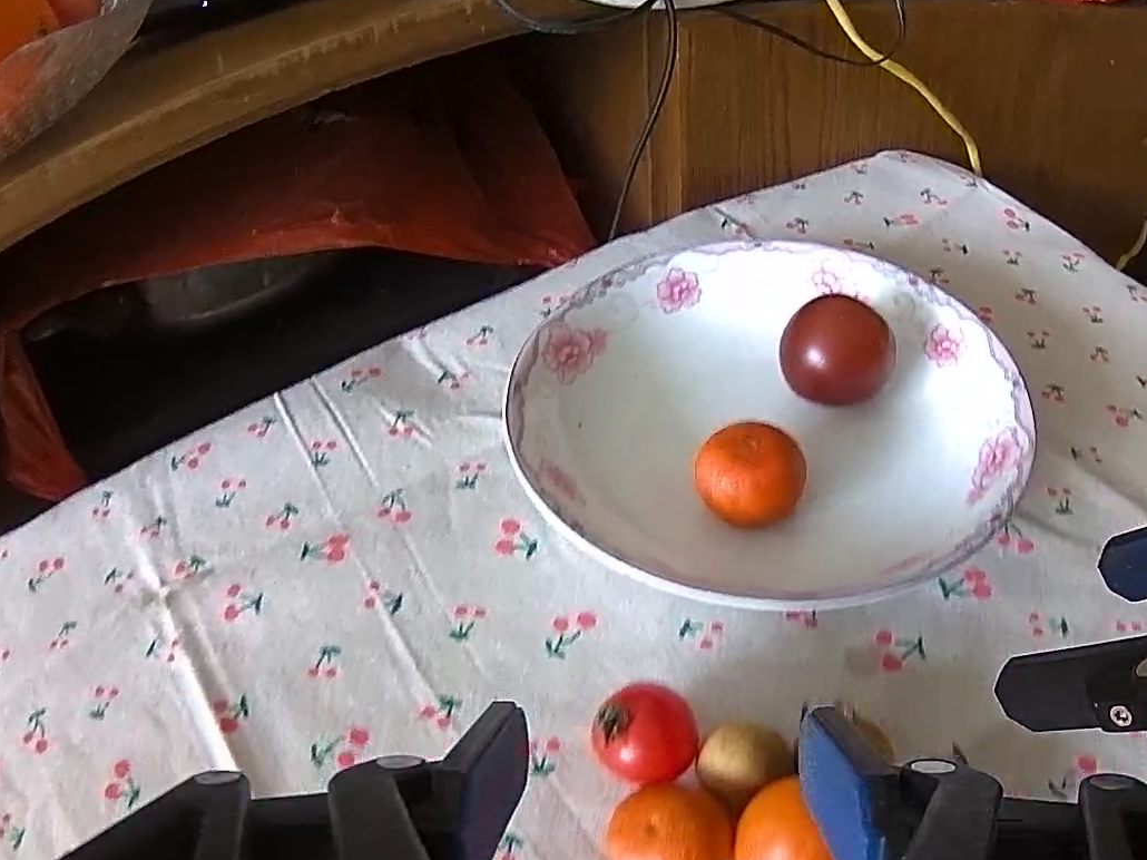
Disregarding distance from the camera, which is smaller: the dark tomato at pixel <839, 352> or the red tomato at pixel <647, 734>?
red tomato

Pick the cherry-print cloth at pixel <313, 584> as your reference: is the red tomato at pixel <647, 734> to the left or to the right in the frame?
right

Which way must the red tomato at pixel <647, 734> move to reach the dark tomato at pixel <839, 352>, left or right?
right

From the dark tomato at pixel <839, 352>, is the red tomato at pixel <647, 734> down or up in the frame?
down

